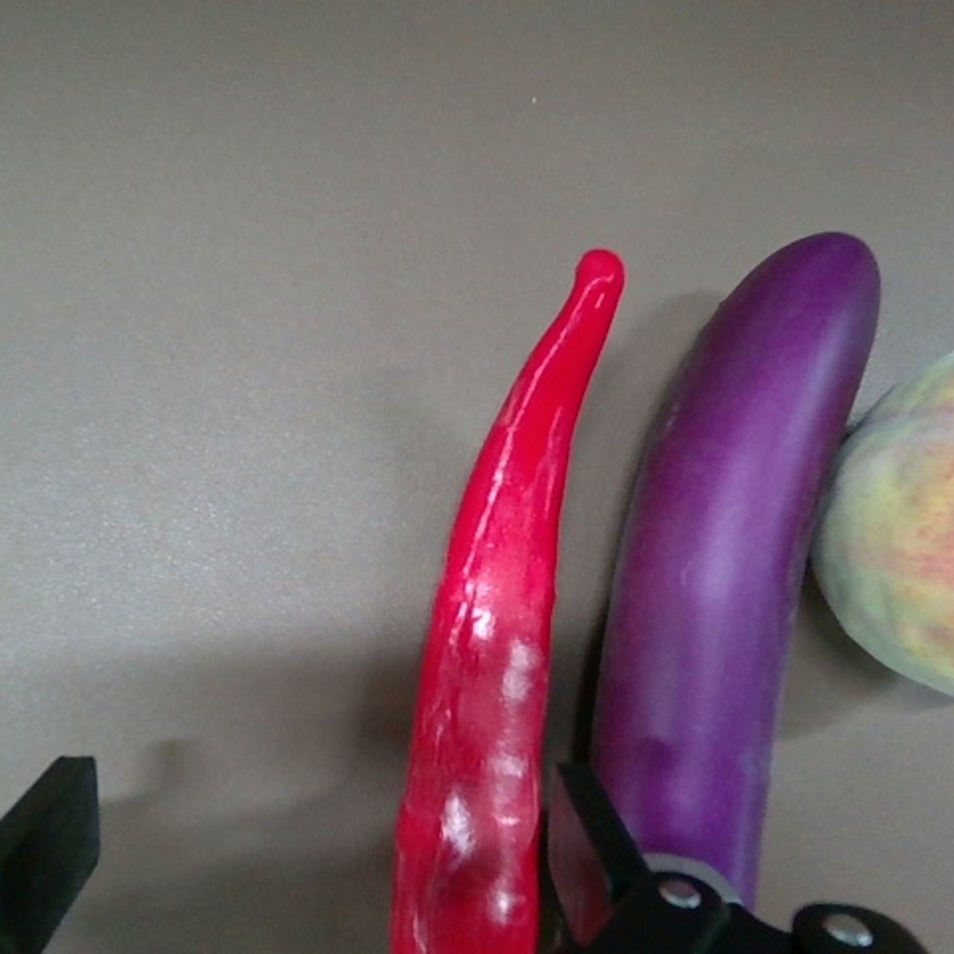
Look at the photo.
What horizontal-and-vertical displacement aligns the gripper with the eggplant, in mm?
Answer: Translate 84 millimetres to the right and 47 millimetres up.
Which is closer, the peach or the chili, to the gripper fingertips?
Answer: That would be the chili.
